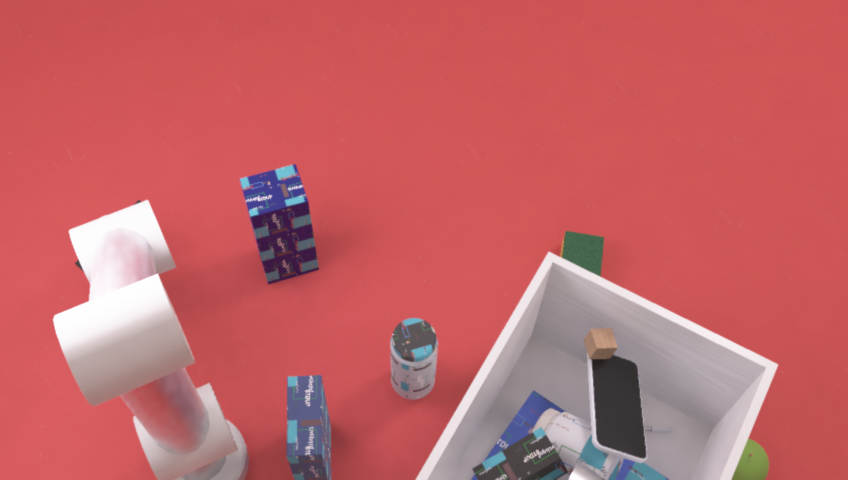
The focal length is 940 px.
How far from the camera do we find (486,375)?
1090 mm

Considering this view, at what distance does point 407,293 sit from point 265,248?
0.22m

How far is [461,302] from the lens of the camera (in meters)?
1.38

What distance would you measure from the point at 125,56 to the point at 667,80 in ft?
3.03

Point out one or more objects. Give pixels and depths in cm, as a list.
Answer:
- cube (600, 343): 116.2 cm
- box (308, 428): 110.1 cm

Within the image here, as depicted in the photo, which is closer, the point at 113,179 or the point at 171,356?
the point at 171,356

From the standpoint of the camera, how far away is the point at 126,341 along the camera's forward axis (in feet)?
2.69

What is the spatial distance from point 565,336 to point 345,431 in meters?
0.33

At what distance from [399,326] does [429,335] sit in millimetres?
40

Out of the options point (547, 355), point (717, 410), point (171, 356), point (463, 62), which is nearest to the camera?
point (171, 356)

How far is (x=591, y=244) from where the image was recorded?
1.39 meters

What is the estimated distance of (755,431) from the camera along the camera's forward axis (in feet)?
4.24

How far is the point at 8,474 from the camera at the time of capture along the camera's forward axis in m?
1.24

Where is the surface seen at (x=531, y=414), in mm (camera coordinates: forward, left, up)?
(1228, -140, -228)

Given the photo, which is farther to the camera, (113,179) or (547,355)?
(113,179)

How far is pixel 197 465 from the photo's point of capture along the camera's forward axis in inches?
44.14

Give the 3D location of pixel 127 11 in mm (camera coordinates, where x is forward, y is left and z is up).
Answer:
(1655, 522, 402)

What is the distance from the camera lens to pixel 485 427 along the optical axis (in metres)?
1.28
